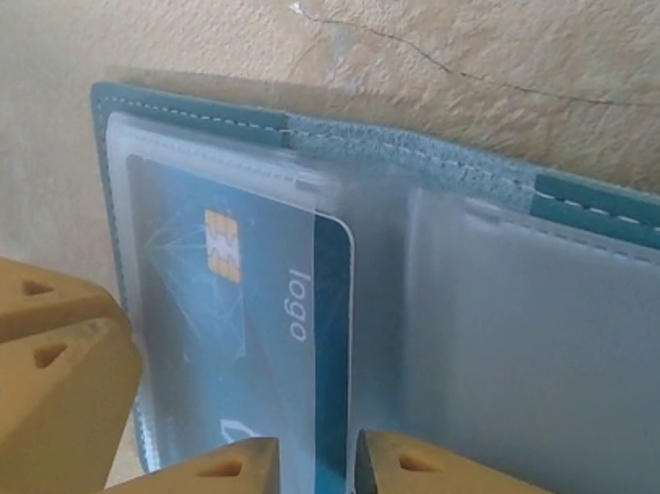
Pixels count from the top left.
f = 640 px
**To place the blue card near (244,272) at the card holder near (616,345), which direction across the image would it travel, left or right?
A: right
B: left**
A

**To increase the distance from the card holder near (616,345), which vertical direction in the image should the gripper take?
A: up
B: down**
B

